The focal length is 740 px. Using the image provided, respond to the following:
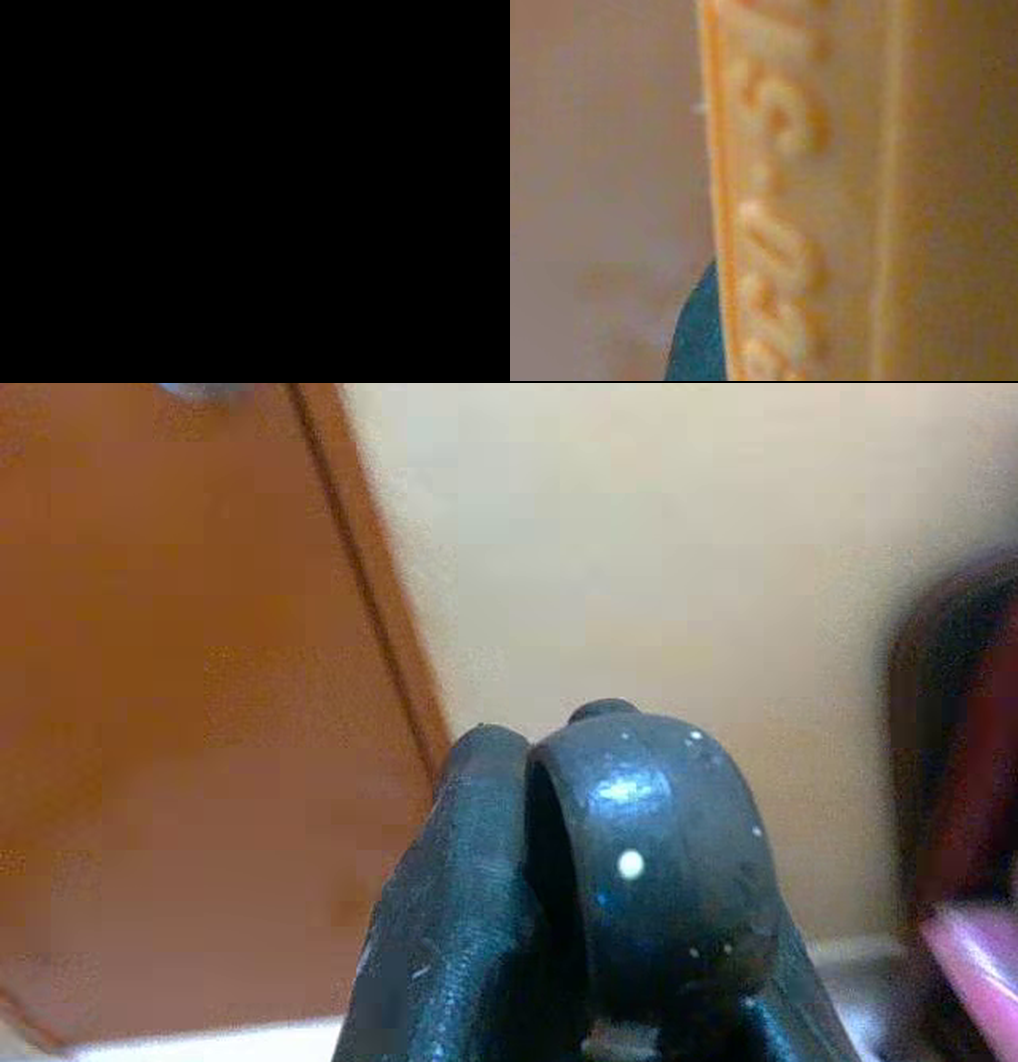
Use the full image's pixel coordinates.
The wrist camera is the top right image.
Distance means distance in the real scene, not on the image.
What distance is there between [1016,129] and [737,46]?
0.02m

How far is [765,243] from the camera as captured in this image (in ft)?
0.21

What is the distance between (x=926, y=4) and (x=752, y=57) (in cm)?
1.6

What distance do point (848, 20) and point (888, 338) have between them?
2.7cm

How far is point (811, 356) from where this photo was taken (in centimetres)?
6.8

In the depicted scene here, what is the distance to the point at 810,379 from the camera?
0.07 metres

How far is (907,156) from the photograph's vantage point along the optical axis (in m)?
0.05

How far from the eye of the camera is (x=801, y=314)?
66mm

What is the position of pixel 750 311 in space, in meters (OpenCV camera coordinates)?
(-0.001, 0.011, 0.071)

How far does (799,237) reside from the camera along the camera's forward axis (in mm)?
62

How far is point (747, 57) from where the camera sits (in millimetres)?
58

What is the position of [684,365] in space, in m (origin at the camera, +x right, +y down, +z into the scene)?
(-0.008, 0.018, 0.080)

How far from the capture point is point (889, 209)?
0.06 meters
